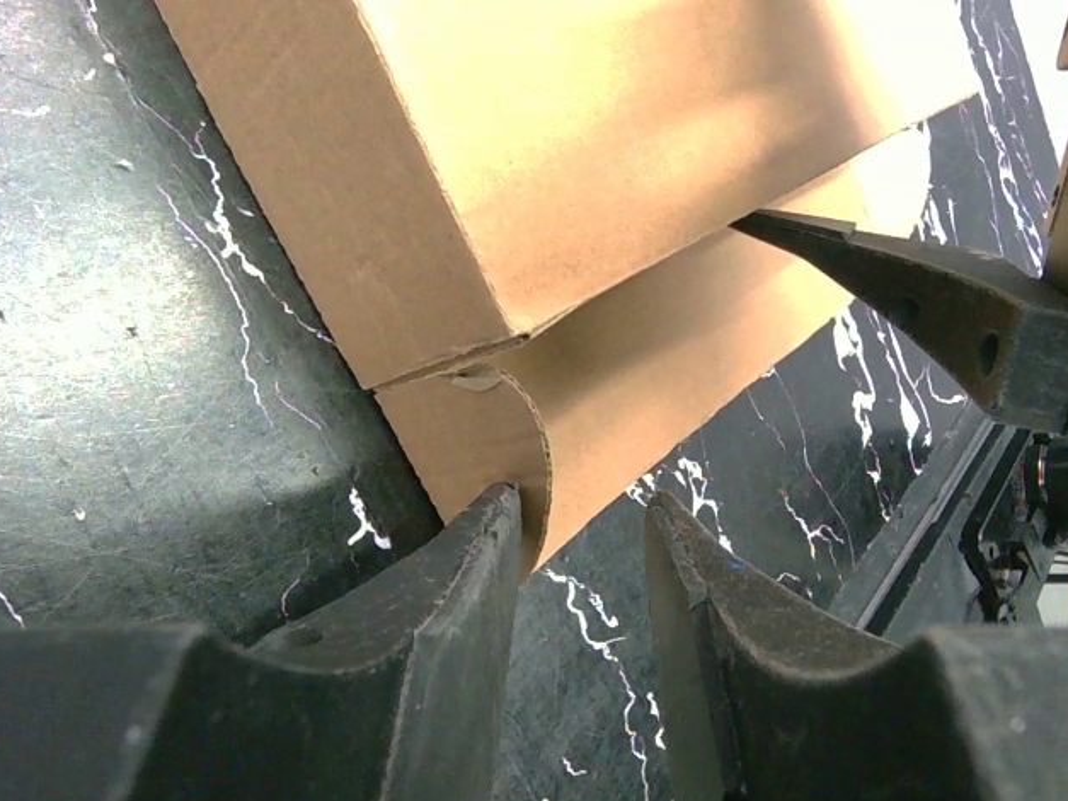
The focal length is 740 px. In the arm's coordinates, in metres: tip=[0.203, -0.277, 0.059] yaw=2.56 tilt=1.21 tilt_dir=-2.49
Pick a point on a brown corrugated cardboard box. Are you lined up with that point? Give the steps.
Brown corrugated cardboard box: at (491, 145)
Where the gripper would land if lowered vertically: (546, 507)
Gap right in the image ≈ -0.032 m
Gap up in the image ≈ 0.061 m
Image right, in the arm's axes = (cos(yaw), sin(yaw)) = (cos(2.56), sin(2.56)) = (-0.836, 0.549)
Image up, in the arm's axes = (-sin(yaw), cos(yaw)) = (-0.549, -0.836)
Move = gap right * image right + gap up * image up = -0.032 * (-0.836, 0.549) + 0.061 * (-0.549, -0.836) = (-0.007, -0.069) m
Target = tip + move = (0.203, -0.277) + (-0.007, -0.069) = (0.196, -0.346) m
Length of the move = sqrt((-0.007)^2 + (-0.069)^2) = 0.069 m
Lined up (within 0.02 m)? 0.069 >= 0.02, so no
